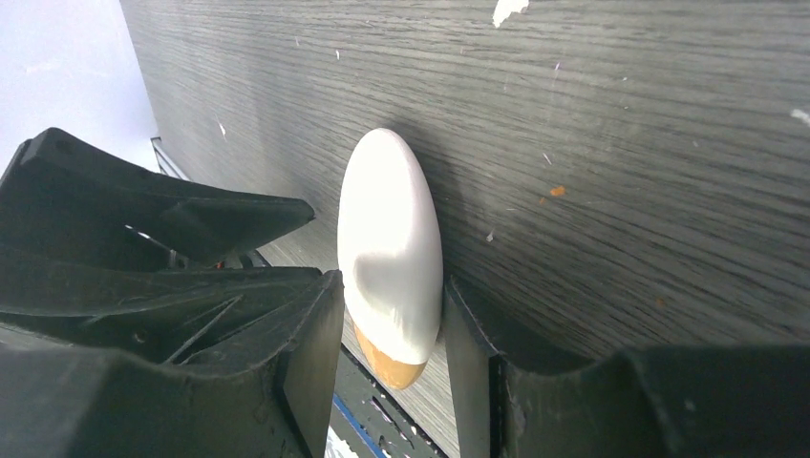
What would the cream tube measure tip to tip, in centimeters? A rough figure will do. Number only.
10
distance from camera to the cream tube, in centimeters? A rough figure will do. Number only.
14
